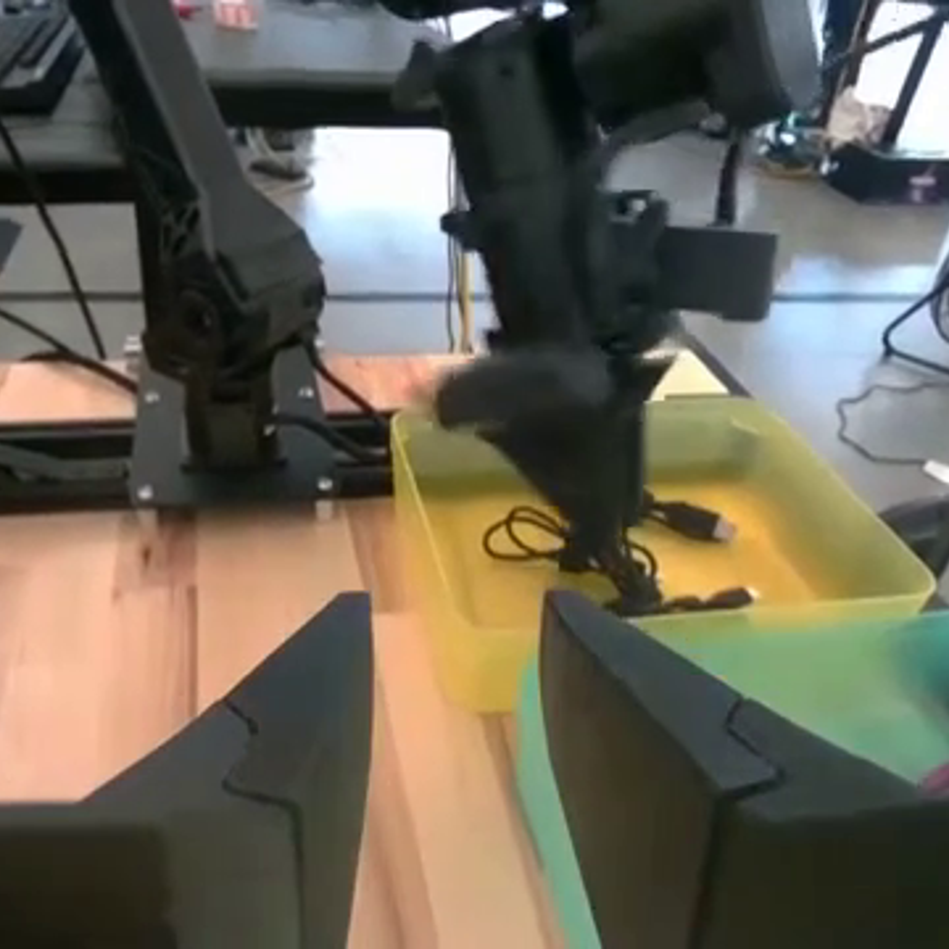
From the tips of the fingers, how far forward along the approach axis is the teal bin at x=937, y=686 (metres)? Estimated 0.271 m.
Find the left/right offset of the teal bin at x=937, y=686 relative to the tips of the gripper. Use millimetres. Looks like 271 mm right.
